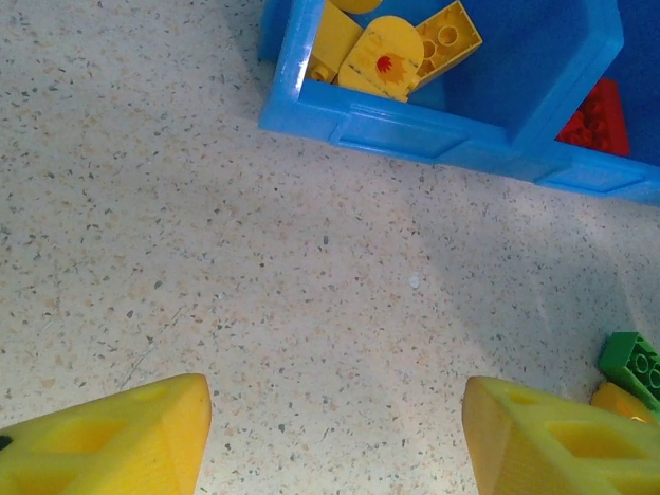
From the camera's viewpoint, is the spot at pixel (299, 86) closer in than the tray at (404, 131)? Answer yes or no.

yes

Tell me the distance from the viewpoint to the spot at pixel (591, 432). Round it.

7 cm

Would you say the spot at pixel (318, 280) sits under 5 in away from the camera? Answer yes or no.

no

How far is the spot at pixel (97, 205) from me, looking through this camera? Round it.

20 cm

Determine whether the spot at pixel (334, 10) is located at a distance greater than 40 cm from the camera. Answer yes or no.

no

